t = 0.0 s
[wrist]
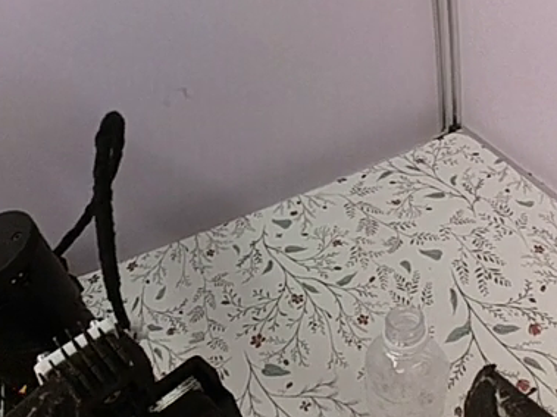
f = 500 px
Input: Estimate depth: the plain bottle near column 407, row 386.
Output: roughly 336 millimeters
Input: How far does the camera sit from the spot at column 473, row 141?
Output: roughly 800 millimeters
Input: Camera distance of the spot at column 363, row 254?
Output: roughly 661 millimeters
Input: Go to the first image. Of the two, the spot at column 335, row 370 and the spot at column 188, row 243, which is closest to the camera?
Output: the spot at column 335, row 370
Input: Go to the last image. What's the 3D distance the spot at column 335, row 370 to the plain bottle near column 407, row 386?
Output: roughly 207 millimeters
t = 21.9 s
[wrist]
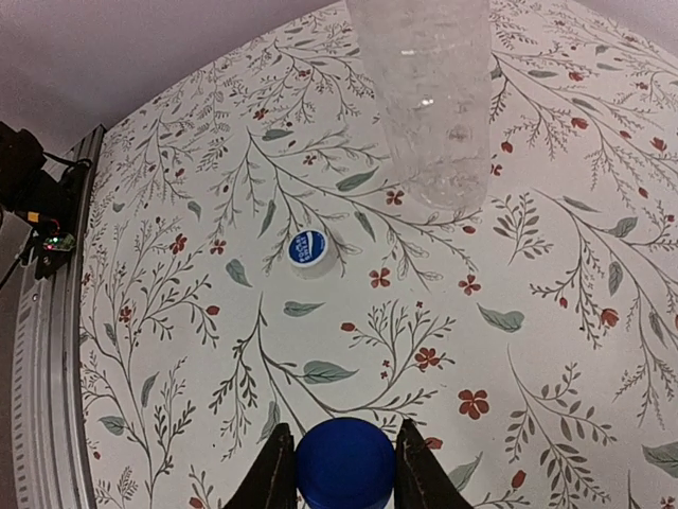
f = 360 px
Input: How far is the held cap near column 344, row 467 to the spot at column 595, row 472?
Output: roughly 146 millimeters
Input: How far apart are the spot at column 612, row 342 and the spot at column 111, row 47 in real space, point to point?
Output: roughly 702 millimeters
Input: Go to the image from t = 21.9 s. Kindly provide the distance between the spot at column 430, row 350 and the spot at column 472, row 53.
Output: roughly 152 millimeters
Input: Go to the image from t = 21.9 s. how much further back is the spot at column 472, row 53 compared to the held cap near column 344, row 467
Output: roughly 52 millimeters
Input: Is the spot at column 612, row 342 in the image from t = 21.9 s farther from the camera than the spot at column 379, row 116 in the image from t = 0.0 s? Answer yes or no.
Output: no
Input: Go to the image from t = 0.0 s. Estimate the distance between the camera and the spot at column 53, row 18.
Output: roughly 567 millimeters
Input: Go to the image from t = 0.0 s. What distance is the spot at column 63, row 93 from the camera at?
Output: roughly 627 millimeters
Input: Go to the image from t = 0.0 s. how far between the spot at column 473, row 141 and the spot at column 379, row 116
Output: roughly 168 millimeters
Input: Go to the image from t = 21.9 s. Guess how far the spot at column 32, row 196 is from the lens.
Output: roughly 323 millimeters
